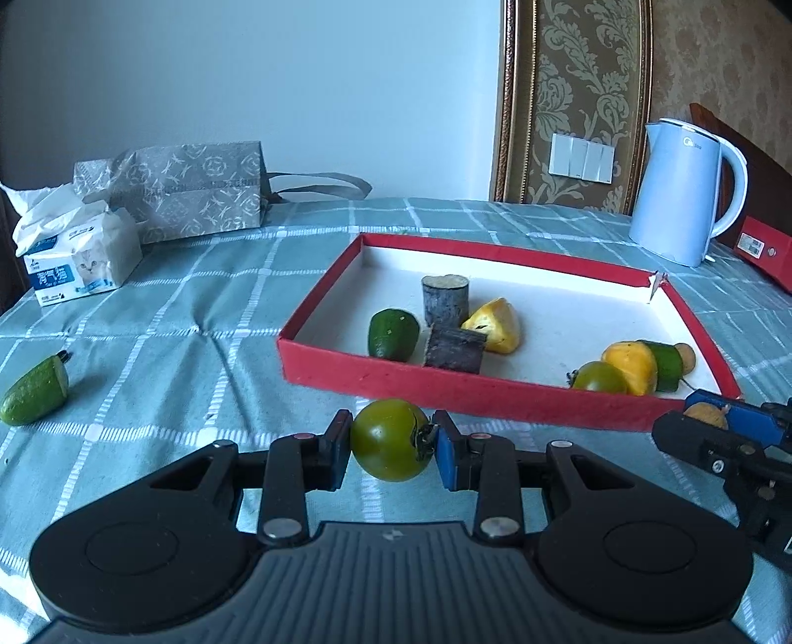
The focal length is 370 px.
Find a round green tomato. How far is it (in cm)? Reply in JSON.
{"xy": [389, 439], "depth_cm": 12.7}
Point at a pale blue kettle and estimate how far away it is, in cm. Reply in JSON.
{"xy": [683, 193], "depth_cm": 42.3}
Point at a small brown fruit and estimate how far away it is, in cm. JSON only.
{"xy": [686, 357], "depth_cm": 22.1}
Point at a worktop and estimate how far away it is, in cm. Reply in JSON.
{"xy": [149, 317], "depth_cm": 28.1}
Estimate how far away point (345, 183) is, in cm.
55.4
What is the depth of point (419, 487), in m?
0.170
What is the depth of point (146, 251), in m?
0.409
